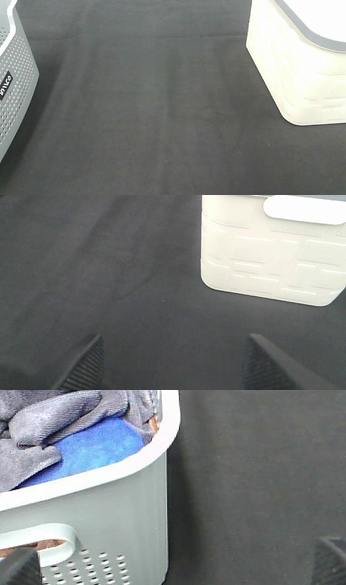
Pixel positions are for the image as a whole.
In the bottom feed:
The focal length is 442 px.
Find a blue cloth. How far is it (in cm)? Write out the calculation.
Position in the image: (98, 450)
Endpoints: (26, 480), (134, 430)
Size in the image = √((134 - 26)² + (480 - 430)²) = 119 px
Actual size ≈ 10.8 cm
Distance = focal length · actual size / size in the image = 442 · 10.8 / 119 = 40.1 cm
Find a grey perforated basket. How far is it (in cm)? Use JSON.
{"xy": [130, 496], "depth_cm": 24.3}
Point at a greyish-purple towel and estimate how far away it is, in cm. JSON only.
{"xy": [22, 410], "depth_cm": 40.4}
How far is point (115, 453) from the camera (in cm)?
39.8
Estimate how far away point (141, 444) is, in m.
0.412
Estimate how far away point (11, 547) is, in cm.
24.6
